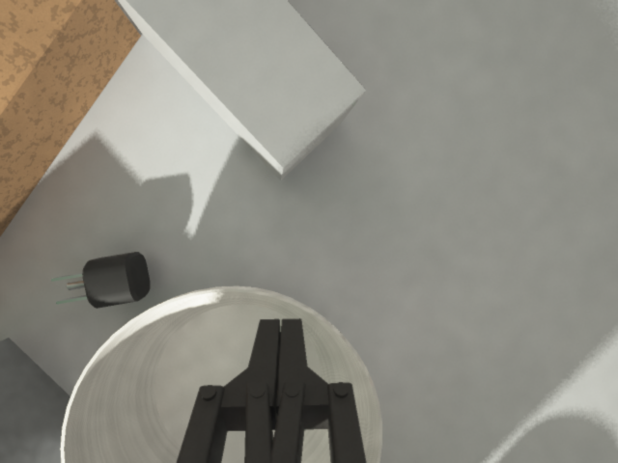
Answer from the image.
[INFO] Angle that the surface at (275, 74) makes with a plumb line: 90 degrees
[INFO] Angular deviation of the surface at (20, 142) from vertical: 0 degrees
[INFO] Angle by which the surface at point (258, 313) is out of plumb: 90 degrees
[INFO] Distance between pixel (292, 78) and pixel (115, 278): 137 millimetres
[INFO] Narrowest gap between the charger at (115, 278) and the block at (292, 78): 90 millimetres
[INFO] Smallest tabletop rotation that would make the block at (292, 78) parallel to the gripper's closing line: 47 degrees
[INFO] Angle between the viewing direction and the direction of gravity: 6 degrees
